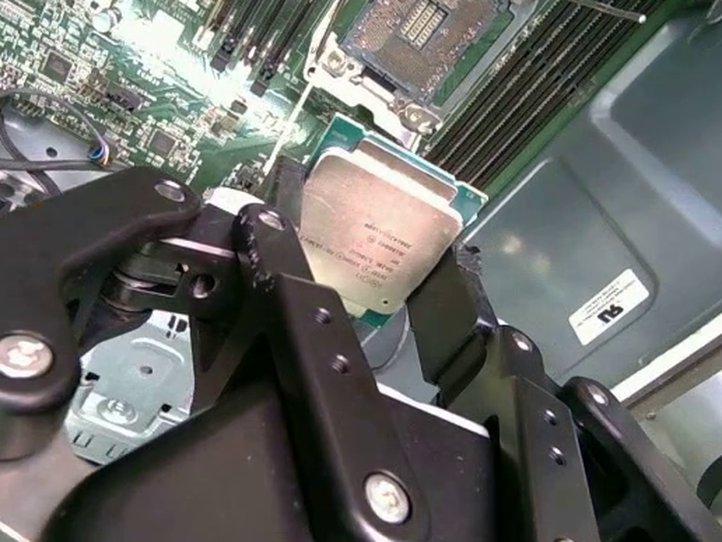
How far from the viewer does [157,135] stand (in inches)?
10.83

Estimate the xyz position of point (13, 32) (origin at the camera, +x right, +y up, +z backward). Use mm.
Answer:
(-160, 110, -242)

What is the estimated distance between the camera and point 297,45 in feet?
0.827

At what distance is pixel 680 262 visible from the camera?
0.633ft

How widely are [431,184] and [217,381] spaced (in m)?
0.075

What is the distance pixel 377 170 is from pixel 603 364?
11.5 cm

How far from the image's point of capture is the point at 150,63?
254mm

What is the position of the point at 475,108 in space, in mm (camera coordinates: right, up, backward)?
(56, 80, -273)

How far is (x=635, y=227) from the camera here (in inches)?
8.53

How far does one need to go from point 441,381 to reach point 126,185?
83mm

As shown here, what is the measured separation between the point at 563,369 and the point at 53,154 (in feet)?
0.910

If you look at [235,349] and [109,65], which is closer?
[235,349]

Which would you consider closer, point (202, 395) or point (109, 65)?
point (202, 395)

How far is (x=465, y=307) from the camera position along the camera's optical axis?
0.137 meters

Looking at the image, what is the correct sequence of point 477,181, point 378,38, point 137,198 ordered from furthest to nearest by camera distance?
point 477,181, point 378,38, point 137,198

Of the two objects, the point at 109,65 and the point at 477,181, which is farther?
the point at 477,181

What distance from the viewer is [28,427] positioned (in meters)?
0.057

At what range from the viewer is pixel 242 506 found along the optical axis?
0.061 meters

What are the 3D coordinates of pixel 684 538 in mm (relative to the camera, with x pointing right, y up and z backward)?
(51, -42, -90)

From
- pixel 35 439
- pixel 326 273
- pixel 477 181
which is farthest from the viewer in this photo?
pixel 477 181

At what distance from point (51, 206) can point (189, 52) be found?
0.195 meters

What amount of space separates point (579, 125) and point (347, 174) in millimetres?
183

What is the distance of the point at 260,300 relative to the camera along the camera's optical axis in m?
0.092
